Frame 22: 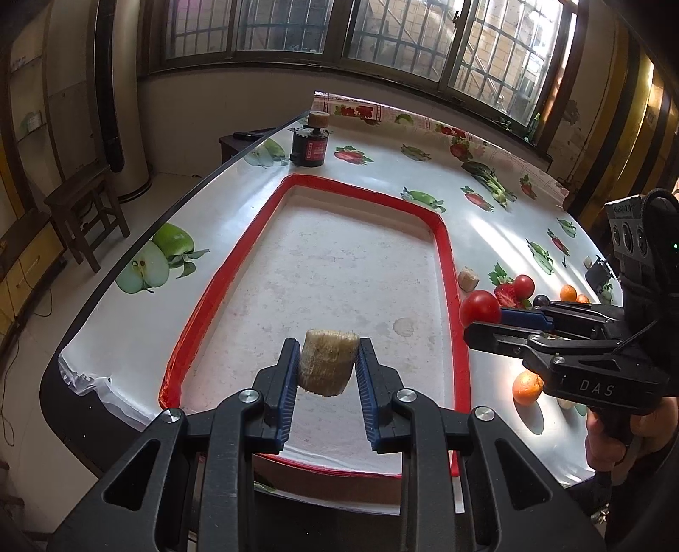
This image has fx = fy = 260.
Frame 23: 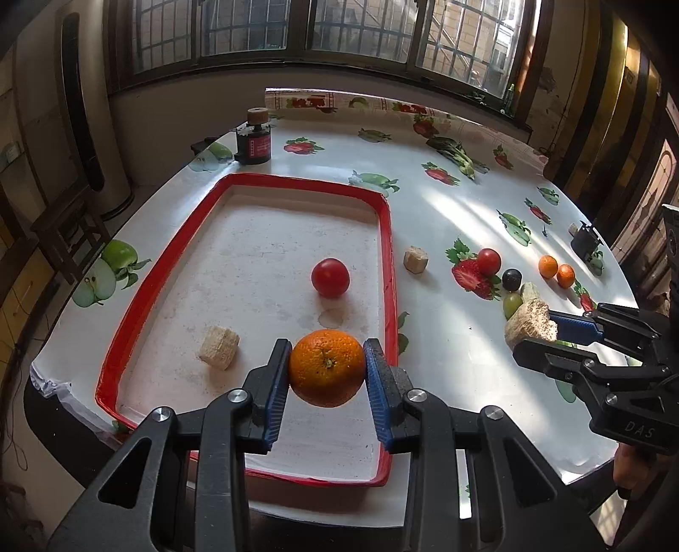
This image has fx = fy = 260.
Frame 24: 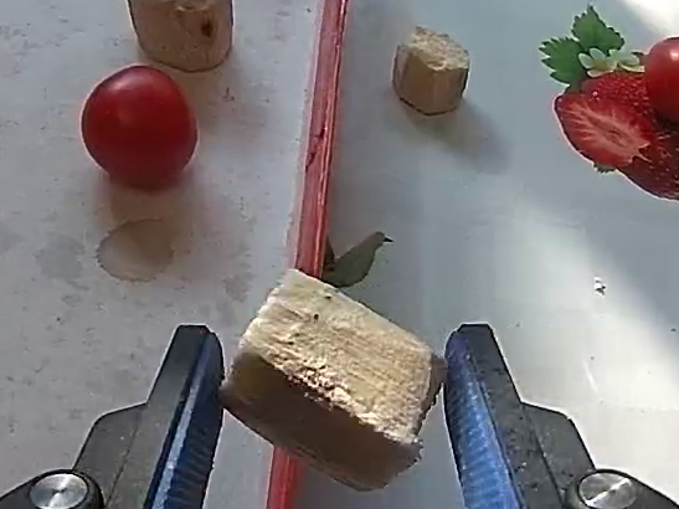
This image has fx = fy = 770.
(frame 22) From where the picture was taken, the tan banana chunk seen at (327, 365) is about 10.2cm away.
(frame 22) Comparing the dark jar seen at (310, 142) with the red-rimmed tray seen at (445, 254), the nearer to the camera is the red-rimmed tray.
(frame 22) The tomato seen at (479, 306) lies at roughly 15.0cm from the camera.
